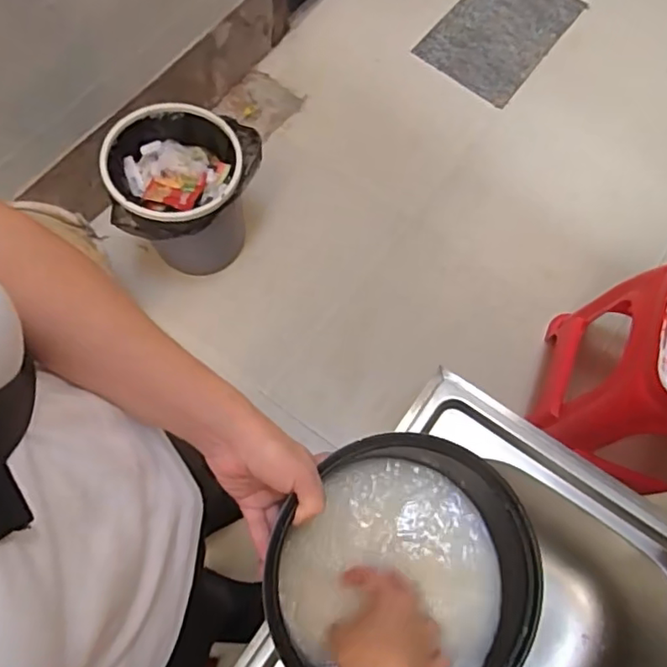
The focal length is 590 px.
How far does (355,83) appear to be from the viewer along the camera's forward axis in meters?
1.568

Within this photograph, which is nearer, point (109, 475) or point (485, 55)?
point (109, 475)

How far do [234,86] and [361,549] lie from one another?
4.405 ft

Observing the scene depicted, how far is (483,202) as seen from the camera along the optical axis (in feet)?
4.874

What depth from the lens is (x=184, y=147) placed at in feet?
4.084

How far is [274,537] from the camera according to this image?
0.419m

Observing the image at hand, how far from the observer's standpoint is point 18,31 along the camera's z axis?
3.368 feet

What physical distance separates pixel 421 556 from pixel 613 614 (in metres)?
0.298

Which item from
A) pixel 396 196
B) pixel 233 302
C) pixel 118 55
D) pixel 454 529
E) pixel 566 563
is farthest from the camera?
pixel 396 196

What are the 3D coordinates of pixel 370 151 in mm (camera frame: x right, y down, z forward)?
(99, -470, 1545)

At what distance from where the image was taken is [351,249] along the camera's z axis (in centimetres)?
146.4

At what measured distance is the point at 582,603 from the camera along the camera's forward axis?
2.104 feet

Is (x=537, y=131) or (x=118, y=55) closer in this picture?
(x=118, y=55)

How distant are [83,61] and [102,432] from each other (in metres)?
0.985

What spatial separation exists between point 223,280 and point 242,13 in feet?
2.013

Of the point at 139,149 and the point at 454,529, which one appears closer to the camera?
the point at 454,529

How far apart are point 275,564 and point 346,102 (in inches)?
54.39

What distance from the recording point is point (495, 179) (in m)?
1.501

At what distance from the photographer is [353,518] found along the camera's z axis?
506 mm

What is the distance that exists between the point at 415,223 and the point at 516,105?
41.7 cm

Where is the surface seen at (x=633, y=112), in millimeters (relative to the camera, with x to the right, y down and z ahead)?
(784, -576, 1520)

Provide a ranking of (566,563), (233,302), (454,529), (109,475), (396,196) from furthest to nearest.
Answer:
(396,196) > (233,302) > (566,563) > (454,529) > (109,475)

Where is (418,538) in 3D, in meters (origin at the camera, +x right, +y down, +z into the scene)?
(0.074, 0.177, 0.497)
